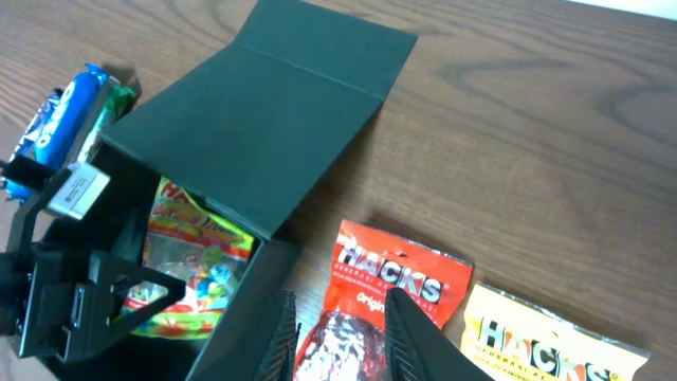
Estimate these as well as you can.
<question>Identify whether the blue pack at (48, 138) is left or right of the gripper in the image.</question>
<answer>left</answer>
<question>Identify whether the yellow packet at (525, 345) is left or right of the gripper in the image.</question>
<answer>right</answer>
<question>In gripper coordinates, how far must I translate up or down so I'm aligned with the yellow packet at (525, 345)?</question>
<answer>down 138mm</answer>
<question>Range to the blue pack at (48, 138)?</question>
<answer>roughly 388mm</answer>
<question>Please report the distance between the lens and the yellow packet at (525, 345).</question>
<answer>roughly 251mm</answer>
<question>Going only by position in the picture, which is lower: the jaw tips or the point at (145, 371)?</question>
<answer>the point at (145, 371)</answer>
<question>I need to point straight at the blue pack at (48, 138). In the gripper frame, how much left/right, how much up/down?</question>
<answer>left 330mm / down 37mm</answer>
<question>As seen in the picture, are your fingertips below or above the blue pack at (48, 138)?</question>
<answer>below</answer>
